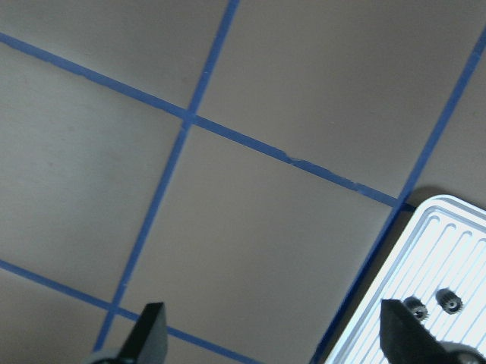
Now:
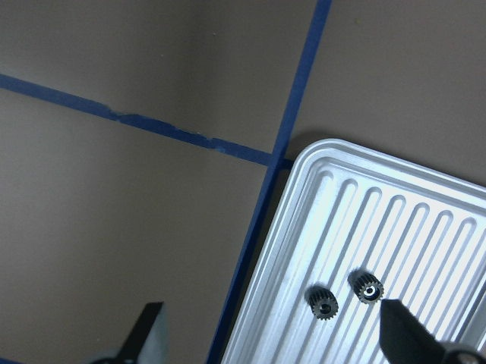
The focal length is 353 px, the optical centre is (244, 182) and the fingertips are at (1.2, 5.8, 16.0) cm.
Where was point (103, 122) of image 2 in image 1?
[280, 164]
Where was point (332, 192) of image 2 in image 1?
[437, 230]
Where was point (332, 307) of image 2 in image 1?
[423, 313]
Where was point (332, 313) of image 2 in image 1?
[423, 318]
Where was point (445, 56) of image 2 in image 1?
out of view
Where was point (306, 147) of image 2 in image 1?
[427, 198]
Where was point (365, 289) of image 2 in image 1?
[449, 303]
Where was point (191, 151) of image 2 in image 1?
[339, 190]
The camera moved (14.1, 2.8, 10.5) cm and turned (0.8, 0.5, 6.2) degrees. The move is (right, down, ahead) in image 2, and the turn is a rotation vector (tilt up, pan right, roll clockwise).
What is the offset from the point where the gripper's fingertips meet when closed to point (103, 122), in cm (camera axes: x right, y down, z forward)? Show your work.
Match in image 1: (280, 164)
Lens distortion: small
With the camera's turn undone = (280, 164) rotated by (-0.8, -0.5, -6.2) degrees = (275, 165)
Shift in x = 275 - 103 = 172 px
Pixels from centre = 275 - 244 = 31 px
Depth = (focal length × move right - pixels from centre × move ahead) / shift = (353 × 14.1 - 31 × 10.5) / 172 = (4977.3 - 325.5) / 172 = 4651.8 / 172 = 27.0 cm
Right of the camera = (x - centre x) × depth / focal length = (103 - 244) × 27.0 / 353 = -10.8 cm
Down from the camera = (y - centre y) × depth / focal length = (122 - 182) × 27.0 / 353 = -4.6 cm
Offset = (right, down, depth) - fingertips = (-10.8, -4.6, 27.0) - (1.2, 5.8, 16.0) = (-12.0, -10.4, 11.0) cm
Would the fingertips close on that exact spot? no
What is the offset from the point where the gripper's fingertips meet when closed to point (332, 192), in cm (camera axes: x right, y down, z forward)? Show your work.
Match in image 1: (437, 230)
Lens distortion: small
With the camera's turn undone = (437, 230) rotated by (-0.8, -0.5, -6.2) degrees = (438, 214)
Shift in x = 438 - 332 = 106 px
Pixels from centre = 438 - 244 = 194 px
Depth = (focal length × move right - pixels from centre × move ahead) / shift = (353 × 14.1 - 194 × 10.5) / 106 = (4977.3 - 2037) / 106 = 2940.3 / 106 = 27.7 cm
Right of the camera = (x - centre x) × depth / focal length = (332 - 244) × 27.7 / 353 = 6.9 cm
Down from the camera = (y - centre y) × depth / focal length = (192 - 182) × 27.7 / 353 = 0.8 cm
Offset = (right, down, depth) - fingertips = (6.9, 0.8, 27.7) - (1.2, 5.8, 16.0) = (5.7, -5.0, 11.7) cm
Would the fingertips close on that exact spot? no
